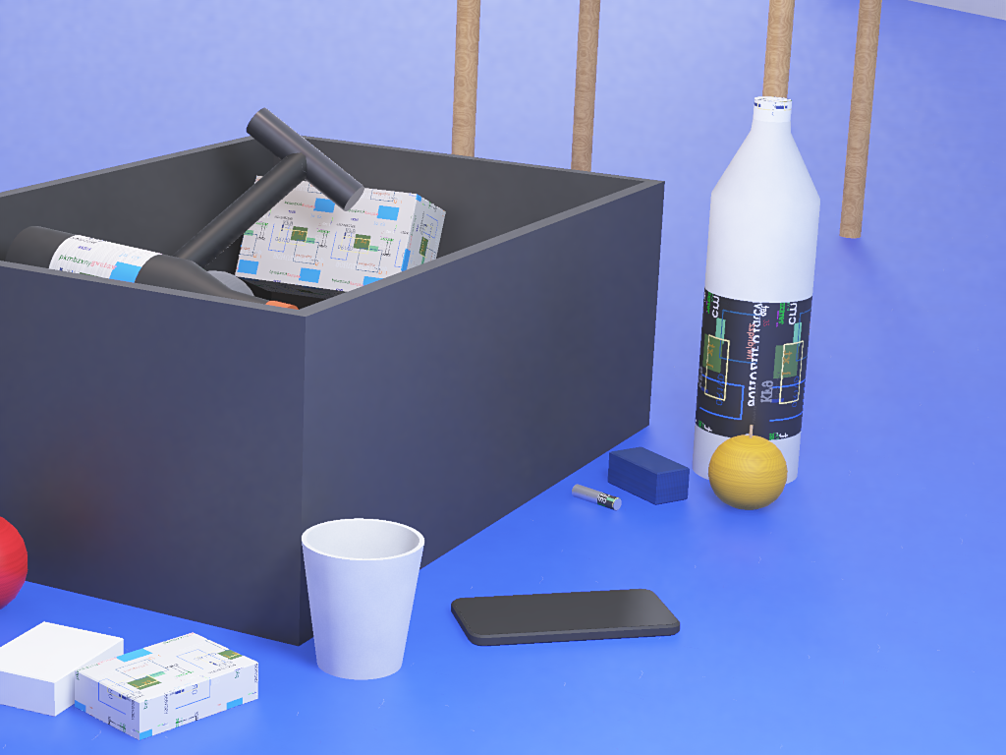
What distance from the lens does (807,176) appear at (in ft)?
5.66

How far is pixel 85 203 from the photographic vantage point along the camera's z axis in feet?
5.79

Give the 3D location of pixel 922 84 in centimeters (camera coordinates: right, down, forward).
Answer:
(84.5, -59.0, 434.2)

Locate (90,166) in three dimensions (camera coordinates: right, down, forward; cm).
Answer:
(-58.0, -29.6, 303.6)

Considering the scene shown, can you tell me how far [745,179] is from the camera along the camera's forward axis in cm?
171.2

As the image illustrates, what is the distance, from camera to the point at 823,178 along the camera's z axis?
126.42 inches

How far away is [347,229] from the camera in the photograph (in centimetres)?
189.8

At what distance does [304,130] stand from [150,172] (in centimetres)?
160.4

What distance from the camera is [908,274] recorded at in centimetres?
258.2

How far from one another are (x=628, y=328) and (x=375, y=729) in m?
0.64

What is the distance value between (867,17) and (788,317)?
3.553 feet

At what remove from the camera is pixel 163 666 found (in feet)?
4.25

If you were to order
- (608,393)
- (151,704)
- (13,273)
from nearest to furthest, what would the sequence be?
(151,704)
(13,273)
(608,393)

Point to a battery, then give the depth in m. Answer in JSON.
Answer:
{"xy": [596, 496], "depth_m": 1.696}

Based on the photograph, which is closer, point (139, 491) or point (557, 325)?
point (139, 491)

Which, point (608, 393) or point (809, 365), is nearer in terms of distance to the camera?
point (608, 393)

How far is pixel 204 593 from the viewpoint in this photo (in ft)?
4.67

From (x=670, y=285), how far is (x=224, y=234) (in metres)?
0.82
